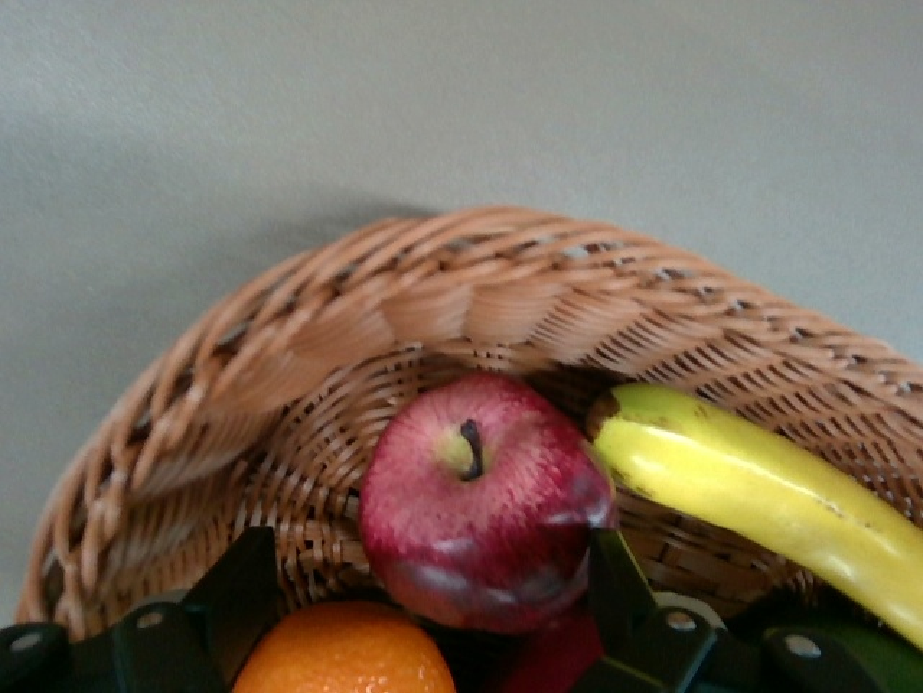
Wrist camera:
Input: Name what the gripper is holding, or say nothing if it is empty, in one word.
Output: Apple
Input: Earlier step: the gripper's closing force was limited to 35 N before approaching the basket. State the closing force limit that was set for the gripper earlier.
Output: The gripper's closing force was limited to 35 N.
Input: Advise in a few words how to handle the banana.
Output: Grip gently around the middle.
Input: For the fingers to point straight at the apple at x=483, y=497, how much horizontal and vertical travel is needed?
Output: Right by 0.015 meters and up by 0.027 meters
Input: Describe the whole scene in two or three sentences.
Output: A woven wicker basket holding fruit sits on a plain grey surface. Inside are a red apple with a dark stem, a yellow banana and an orange, with other partly hidden items beneath them. Black gripper fingers are visible at the bottom of the view.
